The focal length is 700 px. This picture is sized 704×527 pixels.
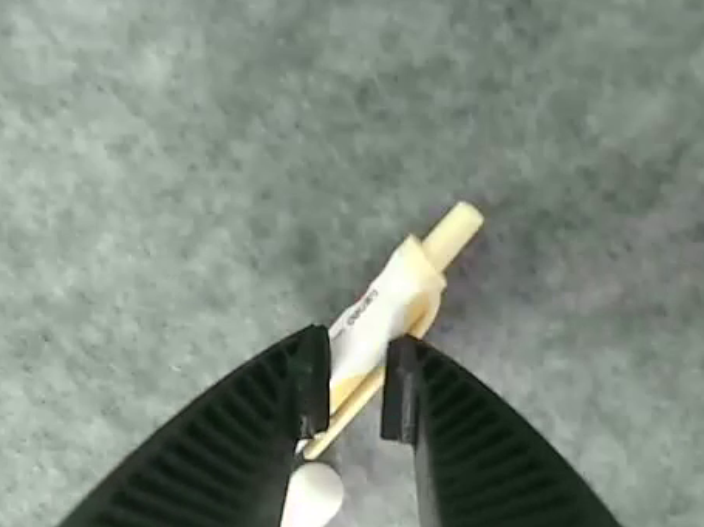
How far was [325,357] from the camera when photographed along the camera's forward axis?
0.380 feet

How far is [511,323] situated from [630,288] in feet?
0.068

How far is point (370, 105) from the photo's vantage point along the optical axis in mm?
108

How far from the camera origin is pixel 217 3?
10.5cm

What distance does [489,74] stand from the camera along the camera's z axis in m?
0.104

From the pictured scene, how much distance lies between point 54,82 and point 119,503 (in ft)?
0.213

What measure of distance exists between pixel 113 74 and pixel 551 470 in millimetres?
87

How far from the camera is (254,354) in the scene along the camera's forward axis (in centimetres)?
12.6

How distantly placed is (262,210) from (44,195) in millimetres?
36

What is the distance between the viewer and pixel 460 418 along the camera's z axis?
0.340 ft

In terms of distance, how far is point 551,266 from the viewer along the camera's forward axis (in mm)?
114

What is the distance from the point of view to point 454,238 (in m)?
0.112

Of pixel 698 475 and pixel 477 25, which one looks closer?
pixel 477 25

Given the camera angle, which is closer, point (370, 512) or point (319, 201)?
point (319, 201)

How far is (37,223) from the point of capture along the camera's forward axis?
4.79 inches

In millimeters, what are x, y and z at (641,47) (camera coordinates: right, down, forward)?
(43, -32, 101)

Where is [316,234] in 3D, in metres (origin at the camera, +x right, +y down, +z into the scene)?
(-0.006, -0.005, 0.117)

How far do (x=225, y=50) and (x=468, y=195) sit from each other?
4.4cm

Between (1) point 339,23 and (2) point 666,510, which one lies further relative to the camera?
(2) point 666,510

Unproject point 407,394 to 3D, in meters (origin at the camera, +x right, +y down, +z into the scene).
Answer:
(0.009, 0.021, 0.111)

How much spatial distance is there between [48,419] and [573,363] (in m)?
0.097
